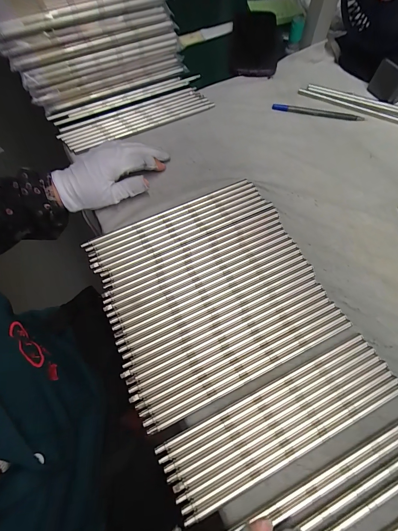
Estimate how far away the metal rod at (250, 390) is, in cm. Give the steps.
Endpoints: (151, 442), (355, 330)
True span ≈ 22.0 cm
Apparent span = sqrt((355 - 151)^2 + (442 - 330)^2) = 233 px
Focal length ≈ 280 px
Distance from the camera = focal length * true span / apparent span = 280 * 22.0 / 233 = 26.4 cm
